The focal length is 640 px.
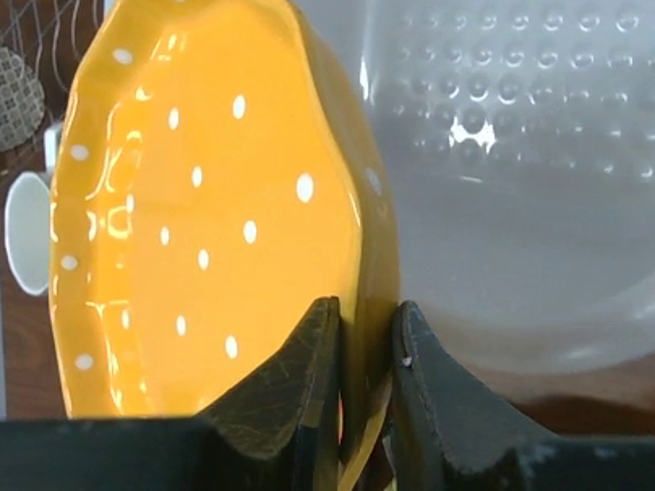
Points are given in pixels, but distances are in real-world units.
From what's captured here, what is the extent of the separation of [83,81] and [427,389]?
20.5cm

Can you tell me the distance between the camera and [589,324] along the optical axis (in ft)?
0.532

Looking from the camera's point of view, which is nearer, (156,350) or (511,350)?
(511,350)

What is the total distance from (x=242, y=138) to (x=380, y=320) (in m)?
0.087

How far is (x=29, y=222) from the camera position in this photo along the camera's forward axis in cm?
46.9

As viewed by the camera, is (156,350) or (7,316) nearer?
(156,350)

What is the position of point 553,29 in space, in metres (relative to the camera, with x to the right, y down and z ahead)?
(0.110, -0.105, 0.301)

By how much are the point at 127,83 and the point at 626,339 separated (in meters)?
0.193

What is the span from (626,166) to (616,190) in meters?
0.012

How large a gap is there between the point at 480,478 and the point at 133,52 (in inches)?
8.74

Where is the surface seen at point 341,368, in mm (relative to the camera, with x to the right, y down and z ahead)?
(3, 24, 123)

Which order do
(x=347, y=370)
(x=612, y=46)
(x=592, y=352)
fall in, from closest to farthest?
(x=347, y=370), (x=592, y=352), (x=612, y=46)

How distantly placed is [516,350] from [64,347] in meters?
0.180

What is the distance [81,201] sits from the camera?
26.7 centimetres

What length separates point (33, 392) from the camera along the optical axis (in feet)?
2.398

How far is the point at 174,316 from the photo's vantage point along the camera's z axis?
0.744 ft

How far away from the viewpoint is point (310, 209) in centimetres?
17.4

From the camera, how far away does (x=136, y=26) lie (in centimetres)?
22.4

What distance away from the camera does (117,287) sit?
0.852 feet

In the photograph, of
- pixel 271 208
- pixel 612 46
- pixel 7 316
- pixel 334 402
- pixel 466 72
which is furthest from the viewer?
pixel 7 316

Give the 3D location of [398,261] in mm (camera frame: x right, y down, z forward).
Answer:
(15, 3, 139)

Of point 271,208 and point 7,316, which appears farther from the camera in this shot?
point 7,316

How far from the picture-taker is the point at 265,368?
0.327 feet
